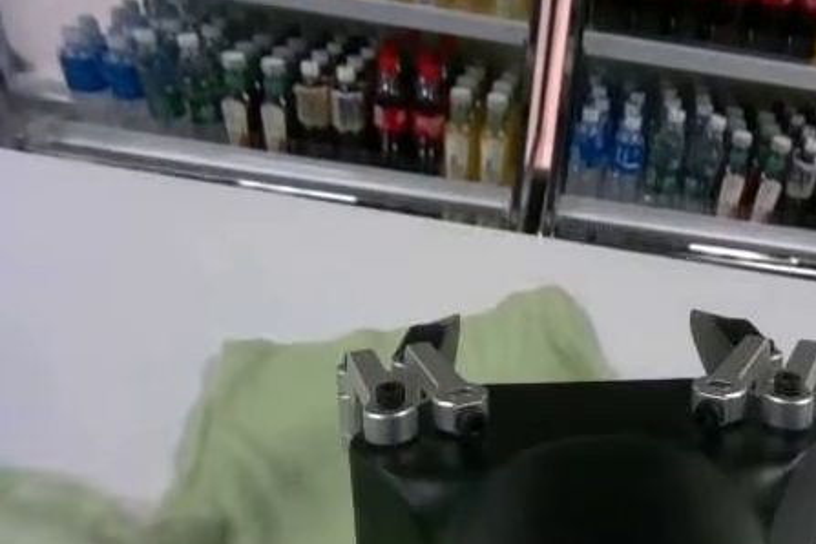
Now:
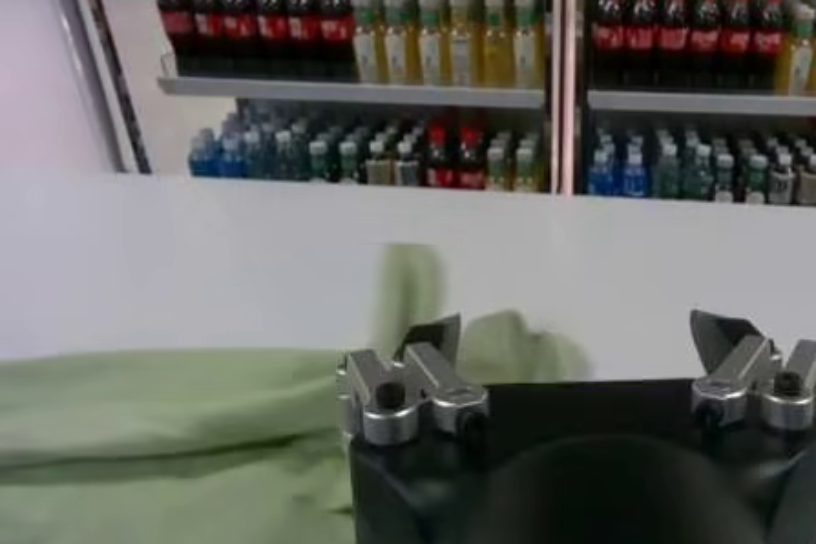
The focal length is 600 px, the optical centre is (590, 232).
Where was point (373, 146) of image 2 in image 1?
[306, 68]
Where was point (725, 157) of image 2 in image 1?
[742, 135]
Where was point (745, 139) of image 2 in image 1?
[766, 112]
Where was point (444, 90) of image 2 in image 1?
[401, 6]
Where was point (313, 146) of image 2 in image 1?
[227, 58]
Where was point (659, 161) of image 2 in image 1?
[662, 128]
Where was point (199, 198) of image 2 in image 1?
out of view
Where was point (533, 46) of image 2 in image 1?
out of view
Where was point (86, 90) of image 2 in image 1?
out of view
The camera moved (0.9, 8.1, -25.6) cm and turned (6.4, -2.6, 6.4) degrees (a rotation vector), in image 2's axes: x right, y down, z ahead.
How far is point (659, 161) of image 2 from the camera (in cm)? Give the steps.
Same point in image 1: (662, 128)
Lens distortion: small
Corrected for the turn = (662, 128) rotated by (-6.4, 2.6, -6.4) degrees = (680, 187)
Disparity in y = 187 - 161 = 26 px
Pixels from centre = 187 - 232 = -45 px
Depth = (focal length * move down - pixels from centre * move ahead) / disparity = (600 * 8.1 - (-45) * (-25.6)) / 26 = (4860 - 1152) / 26 = 3708 / 26 = 142.6 cm
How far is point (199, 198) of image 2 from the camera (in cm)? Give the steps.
Same point in image 1: out of view, so can't triangulate
Depth: about 56.5 cm
